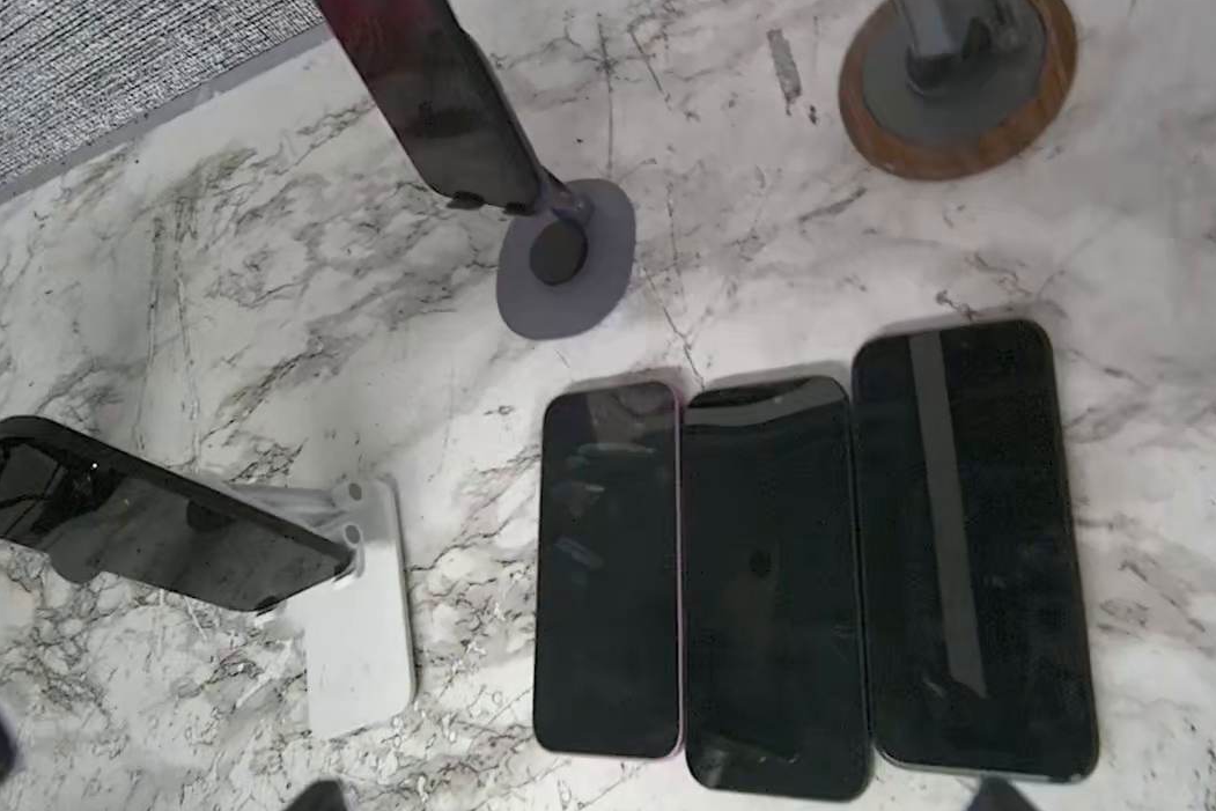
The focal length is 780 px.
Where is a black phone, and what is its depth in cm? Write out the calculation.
Position in the image: (771, 570)
Edges: (684, 590), (858, 587)
Span in pixels = sqrt((858 - 684)^2 + (590 - 587)^2) = 174 px
Actual span: about 6.8 cm
Distance = focal length * actual span / span in pixels = 780 * 6.8 / 174 = 30.5 cm
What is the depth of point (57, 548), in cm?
31.1
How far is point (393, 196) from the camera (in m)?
0.47
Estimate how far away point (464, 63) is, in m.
0.29
